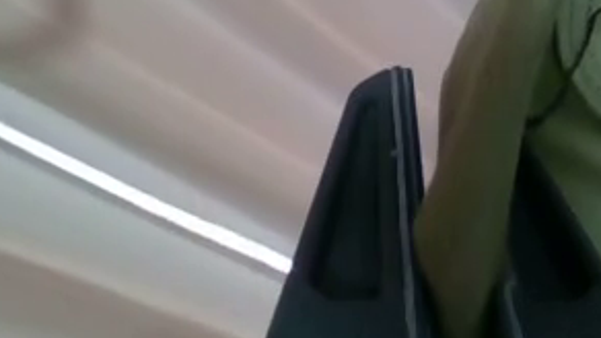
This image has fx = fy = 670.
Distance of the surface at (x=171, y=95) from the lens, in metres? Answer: Maybe 0.701 m.
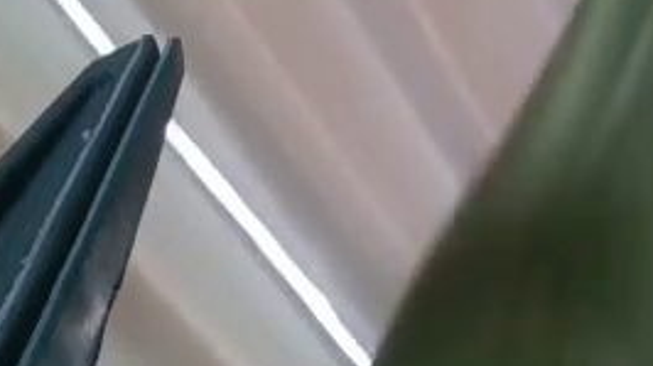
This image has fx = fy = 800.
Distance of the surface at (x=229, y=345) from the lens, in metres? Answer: Maybe 0.897 m.
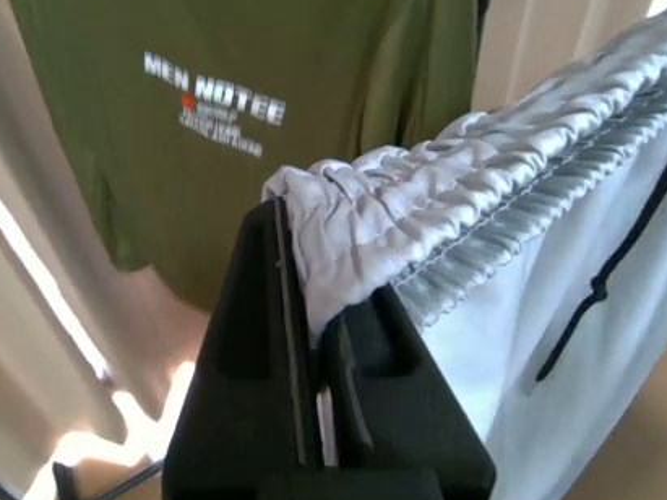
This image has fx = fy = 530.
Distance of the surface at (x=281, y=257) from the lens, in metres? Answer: Maybe 0.104 m.
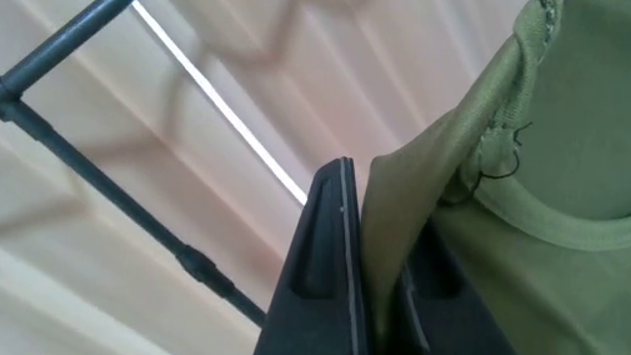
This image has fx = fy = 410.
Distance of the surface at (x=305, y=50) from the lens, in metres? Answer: Maybe 0.633 m.
